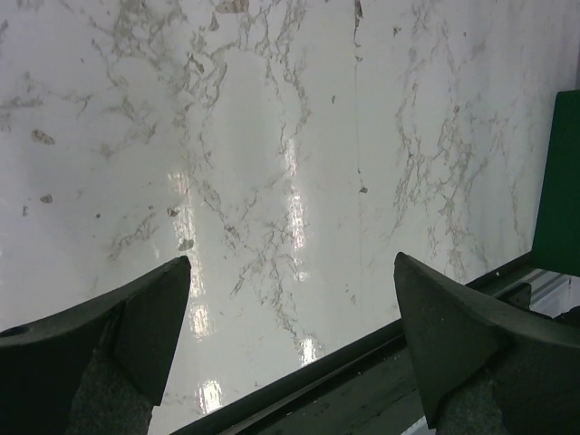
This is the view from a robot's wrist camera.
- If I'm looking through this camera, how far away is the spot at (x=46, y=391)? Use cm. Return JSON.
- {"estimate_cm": 6.4}
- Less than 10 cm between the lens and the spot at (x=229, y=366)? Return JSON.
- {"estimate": false}
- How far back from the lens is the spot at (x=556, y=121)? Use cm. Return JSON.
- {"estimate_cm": 55.7}
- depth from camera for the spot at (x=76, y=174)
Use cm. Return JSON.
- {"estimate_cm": 20.3}
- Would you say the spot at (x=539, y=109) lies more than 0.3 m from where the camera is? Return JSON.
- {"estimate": true}
